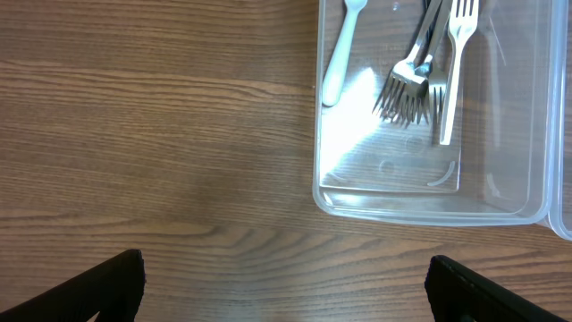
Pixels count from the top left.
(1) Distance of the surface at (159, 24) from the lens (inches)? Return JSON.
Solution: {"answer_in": 12.5}
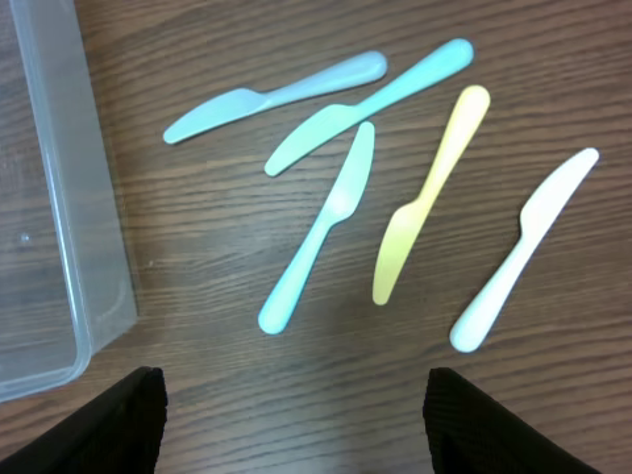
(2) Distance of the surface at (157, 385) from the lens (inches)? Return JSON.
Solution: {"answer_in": 3.7}
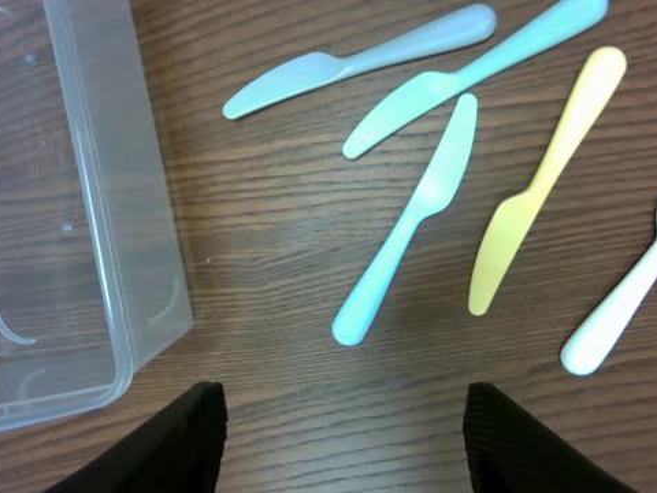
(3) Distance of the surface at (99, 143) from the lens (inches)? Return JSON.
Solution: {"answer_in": 8.4}
